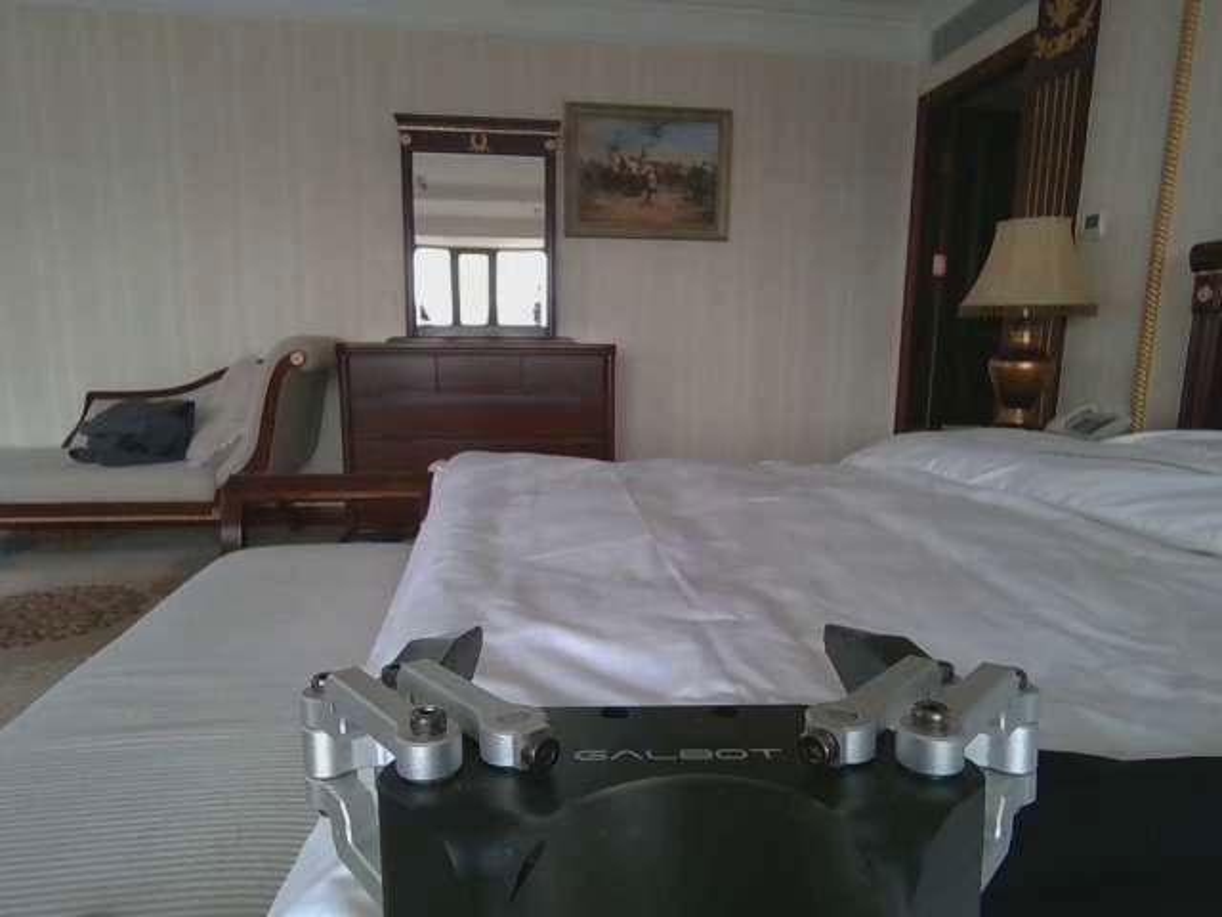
Would a 2 ft slot accommodate the black fabric at pixel <138, 430> widthwise? Write 1 for yes and 0 for no. 1
